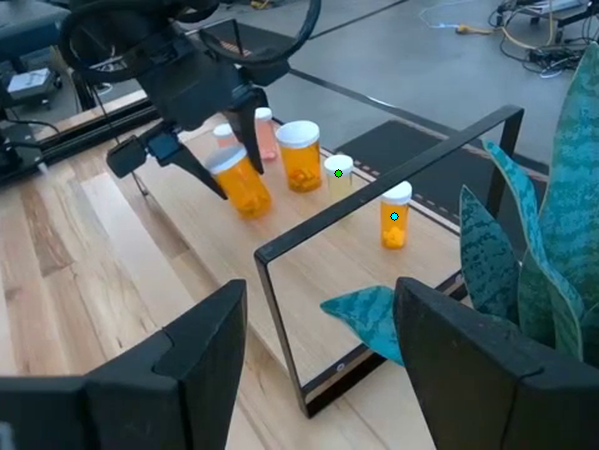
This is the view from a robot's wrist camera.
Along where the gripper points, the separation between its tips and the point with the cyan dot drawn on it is 235 millimetres.
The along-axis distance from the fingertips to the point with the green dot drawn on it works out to 279 millimetres.
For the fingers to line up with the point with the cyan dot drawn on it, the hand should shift 84 millimetres to the right.
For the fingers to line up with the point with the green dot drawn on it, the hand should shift 39 millimetres to the right.
